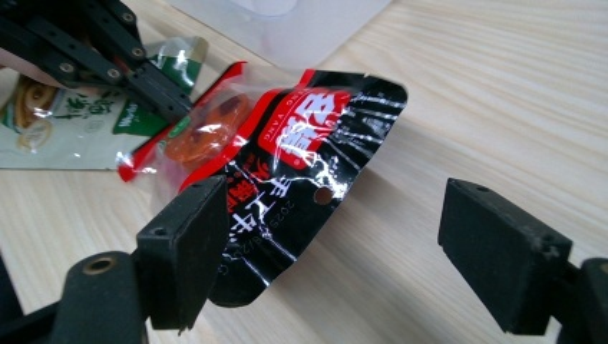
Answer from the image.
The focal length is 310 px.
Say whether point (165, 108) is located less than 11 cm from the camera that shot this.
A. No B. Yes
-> A
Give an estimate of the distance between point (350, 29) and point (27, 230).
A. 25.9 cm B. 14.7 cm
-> A
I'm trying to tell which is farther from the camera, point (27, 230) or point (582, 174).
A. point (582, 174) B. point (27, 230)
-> B
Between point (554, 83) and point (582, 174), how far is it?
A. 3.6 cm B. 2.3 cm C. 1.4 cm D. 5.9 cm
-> D
